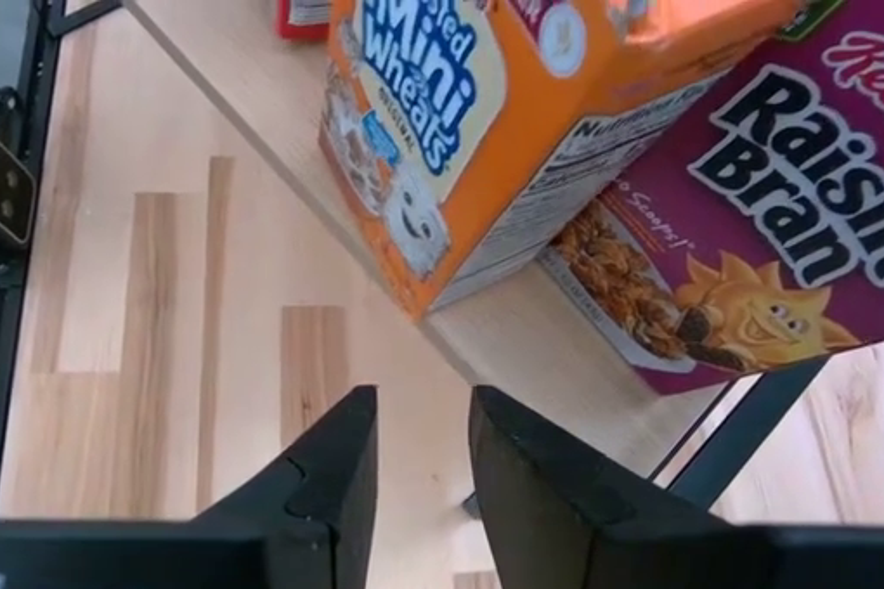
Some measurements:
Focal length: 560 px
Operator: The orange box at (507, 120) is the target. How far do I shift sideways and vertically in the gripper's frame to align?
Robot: You'd move 1.4 centimeters right and 5.3 centimeters up.
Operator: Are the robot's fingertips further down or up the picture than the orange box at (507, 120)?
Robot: In the picture, the robot's fingertips appear further down.
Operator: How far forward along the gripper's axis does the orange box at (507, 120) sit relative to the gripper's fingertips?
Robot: I'd say 1.3 centimeters.
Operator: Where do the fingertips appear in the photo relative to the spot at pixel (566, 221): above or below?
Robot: The fingertips appear below the spot at pixel (566, 221) in the photo.
